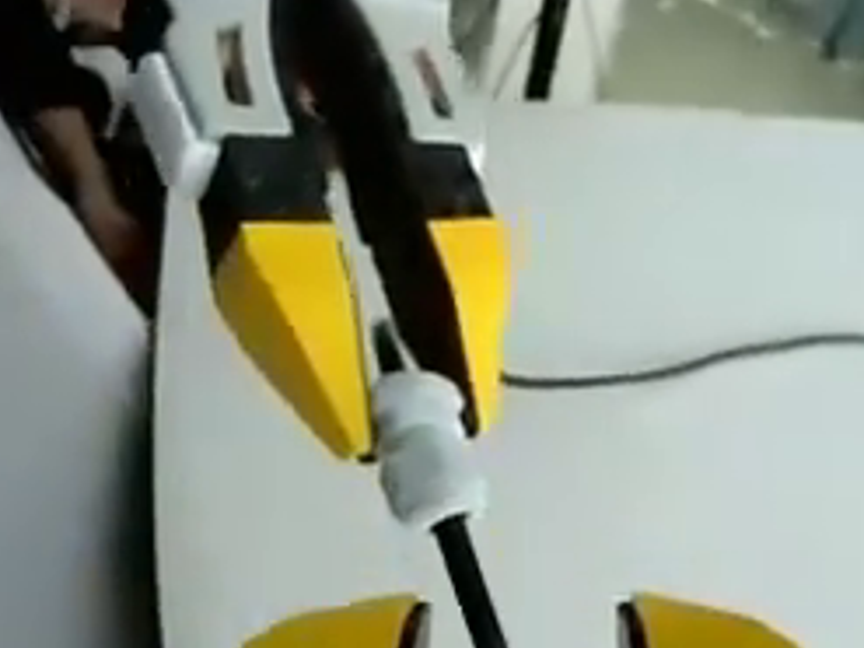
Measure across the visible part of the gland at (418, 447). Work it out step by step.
Physical size ≈ 1.6 cm
Opposite edges: (374, 460), (465, 434)
Size in the image = √((465 − 374)² + (460 − 434)²) = 95 px
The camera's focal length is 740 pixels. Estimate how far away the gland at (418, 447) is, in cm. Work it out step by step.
Depth = focal length × physical size / size in the image = 740 × 1.6 / 95 = 12.5 cm
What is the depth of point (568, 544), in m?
0.349
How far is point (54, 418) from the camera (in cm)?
30.8
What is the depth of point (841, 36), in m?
3.347
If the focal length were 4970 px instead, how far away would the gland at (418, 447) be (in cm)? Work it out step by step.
Depth = focal length × physical size / size in the image = 4970 × 1.6 / 95 = 83.7 cm
